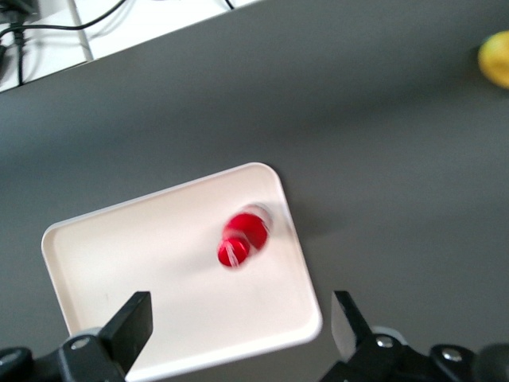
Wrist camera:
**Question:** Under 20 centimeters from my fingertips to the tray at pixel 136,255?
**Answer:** No

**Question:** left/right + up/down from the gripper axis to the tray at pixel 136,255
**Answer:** Left by 17.1 centimeters and down by 7.8 centimeters

